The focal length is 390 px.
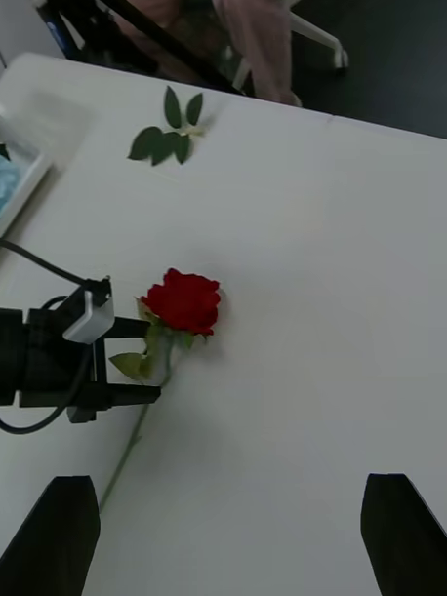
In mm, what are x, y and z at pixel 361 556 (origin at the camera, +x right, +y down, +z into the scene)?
(112, 210, 309)

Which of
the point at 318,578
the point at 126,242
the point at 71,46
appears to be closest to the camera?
the point at 318,578

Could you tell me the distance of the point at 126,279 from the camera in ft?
1.720

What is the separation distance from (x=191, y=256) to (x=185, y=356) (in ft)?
0.417

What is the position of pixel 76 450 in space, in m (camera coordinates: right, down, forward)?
(-0.184, 0.191, 0.476)

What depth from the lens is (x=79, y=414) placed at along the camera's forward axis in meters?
0.361

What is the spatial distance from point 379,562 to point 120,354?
412 mm

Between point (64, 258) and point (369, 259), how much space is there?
0.452m

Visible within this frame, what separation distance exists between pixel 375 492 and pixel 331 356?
277 millimetres

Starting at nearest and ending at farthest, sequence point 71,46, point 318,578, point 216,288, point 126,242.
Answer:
point 318,578 < point 216,288 < point 126,242 < point 71,46

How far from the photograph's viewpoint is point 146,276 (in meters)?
0.508

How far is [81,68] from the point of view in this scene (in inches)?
29.90

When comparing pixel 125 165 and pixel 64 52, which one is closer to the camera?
pixel 125 165

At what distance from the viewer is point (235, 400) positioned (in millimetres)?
400

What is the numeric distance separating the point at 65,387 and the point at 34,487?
0.245 m

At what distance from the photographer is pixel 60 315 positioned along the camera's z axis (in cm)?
33.7

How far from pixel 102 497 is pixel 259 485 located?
7.65 inches

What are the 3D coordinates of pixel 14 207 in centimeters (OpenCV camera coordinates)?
(-36.5, -15.8, 66.0)

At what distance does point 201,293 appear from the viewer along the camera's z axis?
40.1 centimetres

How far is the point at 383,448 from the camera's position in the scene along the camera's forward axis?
0.326 m

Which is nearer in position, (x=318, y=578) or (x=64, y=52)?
(x=318, y=578)

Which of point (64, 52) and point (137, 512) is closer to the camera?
point (137, 512)

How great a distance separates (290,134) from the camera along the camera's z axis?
1.543ft
